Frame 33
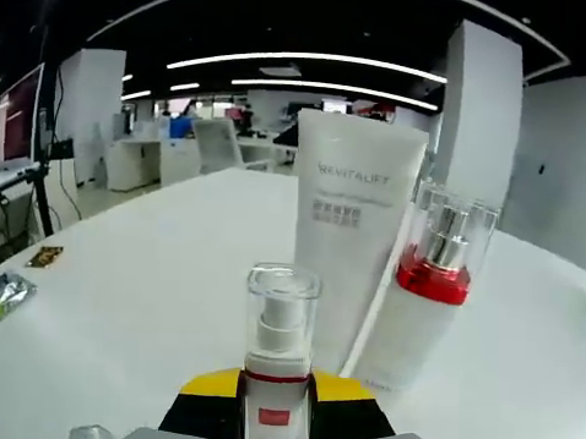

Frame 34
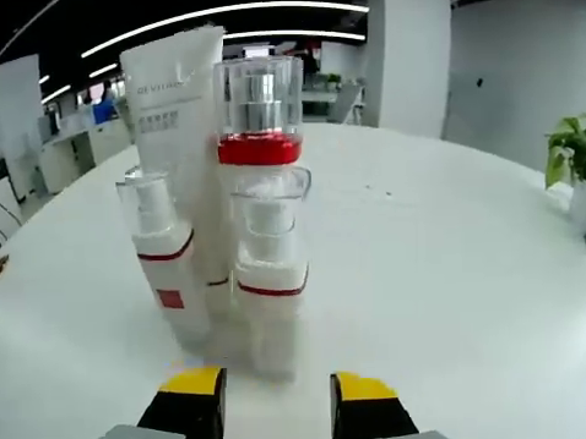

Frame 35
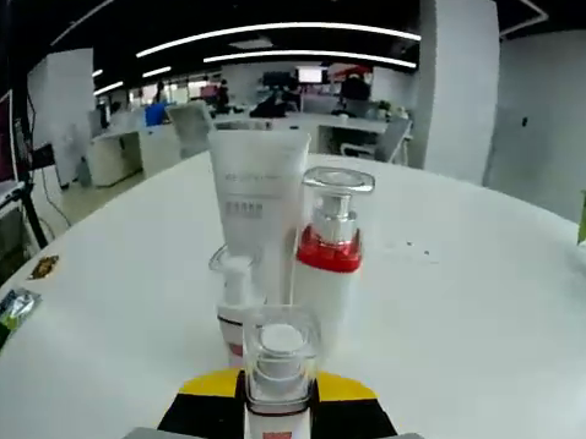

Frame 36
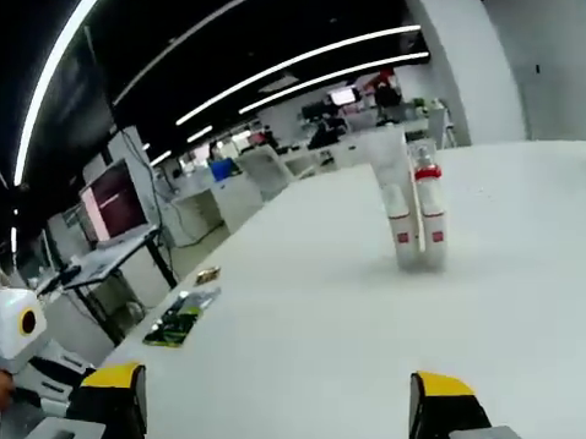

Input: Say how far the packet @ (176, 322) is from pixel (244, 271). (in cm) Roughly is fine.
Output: Approximately 17 cm
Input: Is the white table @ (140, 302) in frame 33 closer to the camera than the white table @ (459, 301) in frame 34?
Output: No
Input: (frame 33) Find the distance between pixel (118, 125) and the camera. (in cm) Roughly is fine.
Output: Approximately 283 cm
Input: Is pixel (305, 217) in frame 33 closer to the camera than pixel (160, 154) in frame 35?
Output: Yes
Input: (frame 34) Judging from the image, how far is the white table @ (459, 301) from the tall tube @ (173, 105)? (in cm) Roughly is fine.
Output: Approximately 26 cm
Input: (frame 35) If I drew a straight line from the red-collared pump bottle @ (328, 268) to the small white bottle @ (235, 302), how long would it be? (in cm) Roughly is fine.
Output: Approximately 6 cm
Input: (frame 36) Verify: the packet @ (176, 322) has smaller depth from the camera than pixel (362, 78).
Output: Yes
